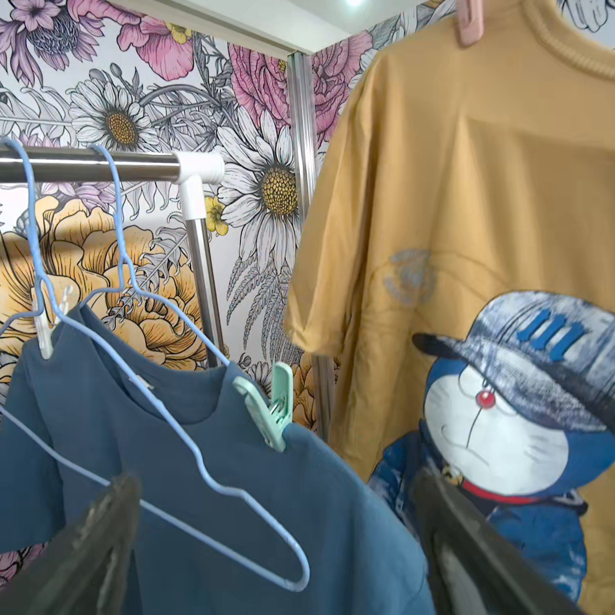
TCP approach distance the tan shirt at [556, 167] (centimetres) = 21.9
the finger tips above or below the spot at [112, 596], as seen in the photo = above
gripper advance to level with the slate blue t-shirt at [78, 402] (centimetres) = 20.1
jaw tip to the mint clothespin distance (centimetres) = 11.6
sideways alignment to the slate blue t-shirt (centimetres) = 20.2 left
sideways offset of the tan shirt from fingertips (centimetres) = 21.4 right
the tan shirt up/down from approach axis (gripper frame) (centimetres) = 5.2 up
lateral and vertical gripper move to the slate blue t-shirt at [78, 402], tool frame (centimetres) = 20.2 left, then 15.5 down
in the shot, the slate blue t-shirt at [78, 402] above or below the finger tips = above
